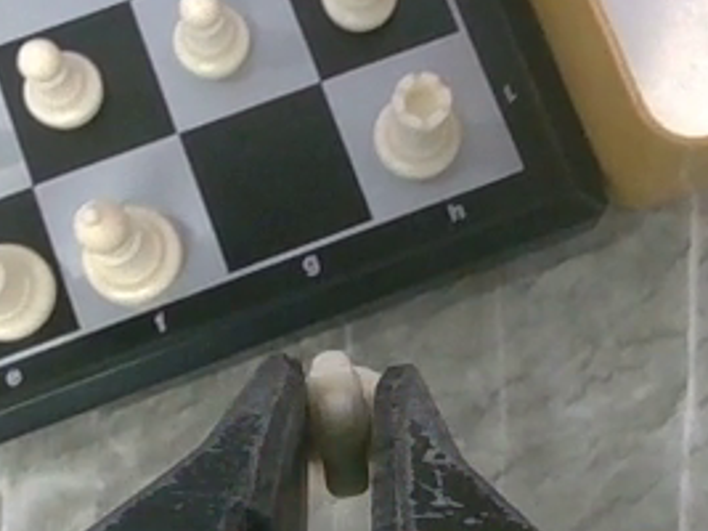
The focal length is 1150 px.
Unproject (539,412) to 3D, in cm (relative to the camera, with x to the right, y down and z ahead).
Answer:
(4.0, 3.2, 24.5)

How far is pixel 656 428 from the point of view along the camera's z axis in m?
0.244

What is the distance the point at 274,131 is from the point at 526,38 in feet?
0.188

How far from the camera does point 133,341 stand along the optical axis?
9.16 inches

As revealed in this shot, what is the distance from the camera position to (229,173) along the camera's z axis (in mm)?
238

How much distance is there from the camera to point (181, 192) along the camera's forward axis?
238 millimetres

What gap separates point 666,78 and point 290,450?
0.172 metres

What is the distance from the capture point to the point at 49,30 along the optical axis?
244mm

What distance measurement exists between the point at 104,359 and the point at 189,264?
0.084 feet

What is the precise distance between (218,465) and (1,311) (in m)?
0.127

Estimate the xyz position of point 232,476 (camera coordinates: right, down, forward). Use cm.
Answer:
(-1.1, 1.9, 10.4)

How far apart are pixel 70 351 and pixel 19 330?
0.011 meters

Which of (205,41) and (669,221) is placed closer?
(205,41)

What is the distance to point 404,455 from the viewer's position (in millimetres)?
108

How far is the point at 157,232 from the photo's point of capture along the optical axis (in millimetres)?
230

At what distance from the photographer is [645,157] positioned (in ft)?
0.721

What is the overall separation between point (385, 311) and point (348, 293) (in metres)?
0.018

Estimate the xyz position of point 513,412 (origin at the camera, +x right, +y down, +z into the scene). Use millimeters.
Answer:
(34, 32, 245)

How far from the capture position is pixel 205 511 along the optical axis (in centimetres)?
9.6
